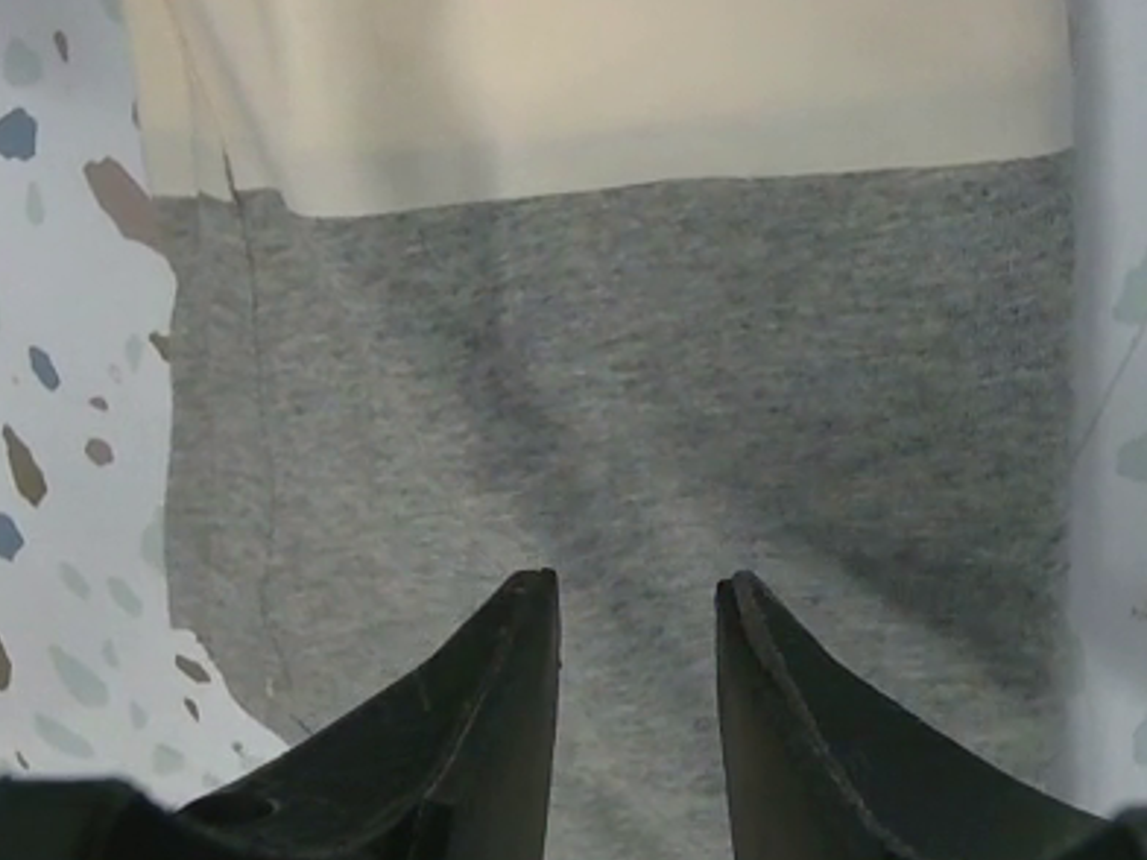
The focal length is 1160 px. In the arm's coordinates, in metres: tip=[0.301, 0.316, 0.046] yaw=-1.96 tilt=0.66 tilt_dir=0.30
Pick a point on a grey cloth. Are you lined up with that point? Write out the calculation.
Grey cloth: at (662, 390)
Where the gripper would land if lowered straight down: (728, 499)
Offset right in the image ≈ -0.010 m
Offset up in the image ≈ 0.016 m
Image right, in the arm's axes = (cos(yaw), sin(yaw)) = (cos(-1.96), sin(-1.96)) = (-0.379, -0.925)
Image up, in the arm's axes = (-sin(yaw), cos(yaw)) = (0.925, -0.379)
Move = offset right × image right + offset up × image up = -0.010 × (-0.379, -0.925) + 0.016 × (0.925, -0.379) = (0.019, 0.003) m
Target = tip + move = (0.301, 0.316) + (0.019, 0.003) = (0.320, 0.319) m
Distance to move = √(0.019² + 0.003²) = 0.019 m
Lined up (within 0.02 m)? 0.019 < 0.02, so yes
